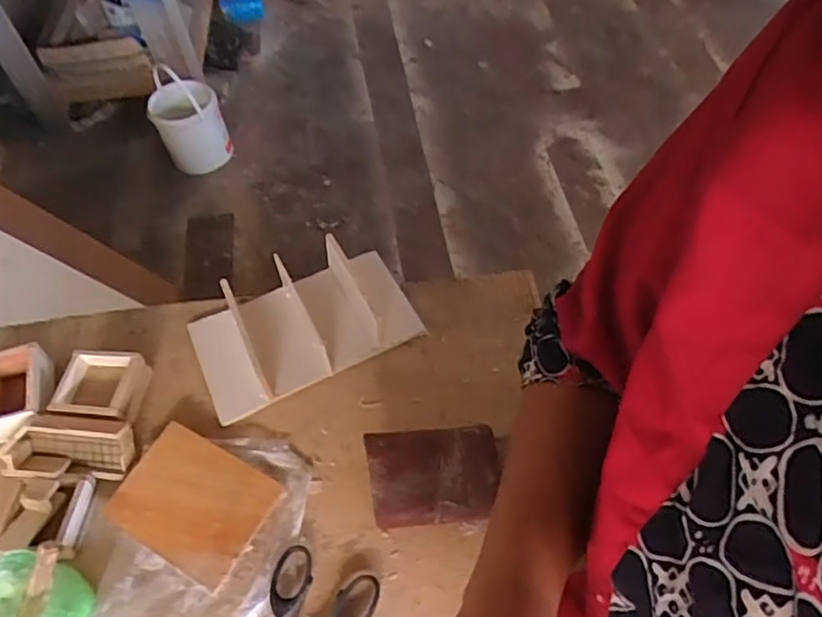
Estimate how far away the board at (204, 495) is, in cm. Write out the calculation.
Endpoints: (138, 462), (249, 541)
Real size ≈ 10.9 cm
Apparent size = √((249 - 138)² + (541 - 462)²) = 136 px
Focal length ≈ 640 px
Depth = focal length × real size / apparent size = 640 × 10.9 / 136 = 51.3 cm
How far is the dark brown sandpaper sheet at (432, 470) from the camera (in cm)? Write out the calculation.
Endpoints: (369, 479), (502, 465)
Real size ≈ 10.3 cm
Apparent size = √((502 - 369)² + (479 - 465)²) = 134 px
Depth = focal length × real size / apparent size = 640 × 10.3 / 134 = 49.2 cm
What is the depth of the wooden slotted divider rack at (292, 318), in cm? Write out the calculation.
Endpoints: (199, 364), (391, 274)
Real size ≈ 19.8 cm
Apparent size = √((391 - 199)² + (364 - 274)²) = 212 px
Depth = focal length × real size / apparent size = 640 × 19.8 / 212 = 59.8 cm
